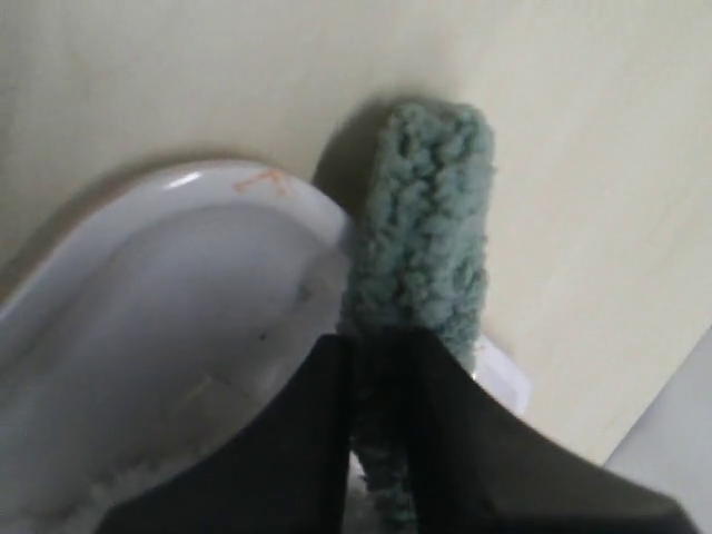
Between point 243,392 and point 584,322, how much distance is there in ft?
0.546

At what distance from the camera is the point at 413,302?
110mm

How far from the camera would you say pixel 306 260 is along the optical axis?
12.5 centimetres

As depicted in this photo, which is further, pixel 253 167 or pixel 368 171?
pixel 368 171

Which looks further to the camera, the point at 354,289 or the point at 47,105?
the point at 354,289

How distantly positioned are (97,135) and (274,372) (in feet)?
0.246

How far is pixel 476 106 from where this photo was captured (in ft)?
0.435

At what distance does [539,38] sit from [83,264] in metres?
0.111

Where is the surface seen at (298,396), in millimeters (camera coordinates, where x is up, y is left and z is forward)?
(-24, 9, 88)

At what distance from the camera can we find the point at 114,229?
9.4cm

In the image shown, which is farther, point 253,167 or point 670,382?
point 670,382

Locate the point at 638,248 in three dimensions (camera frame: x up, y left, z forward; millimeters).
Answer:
(-1, -119, 233)

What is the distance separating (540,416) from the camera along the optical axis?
0.274 meters

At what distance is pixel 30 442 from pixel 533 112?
138mm

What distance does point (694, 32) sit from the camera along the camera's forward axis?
171mm

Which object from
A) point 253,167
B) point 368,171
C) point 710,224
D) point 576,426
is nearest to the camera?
point 253,167

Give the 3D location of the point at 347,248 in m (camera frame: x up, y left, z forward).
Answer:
(-0.001, 0.002, 0.128)

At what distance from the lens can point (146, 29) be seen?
0.273 ft

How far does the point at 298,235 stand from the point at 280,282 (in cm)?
1.3

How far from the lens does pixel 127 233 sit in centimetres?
9.5

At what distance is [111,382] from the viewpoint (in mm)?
111

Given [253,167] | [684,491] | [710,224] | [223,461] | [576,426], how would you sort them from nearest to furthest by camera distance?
1. [223,461]
2. [253,167]
3. [710,224]
4. [576,426]
5. [684,491]
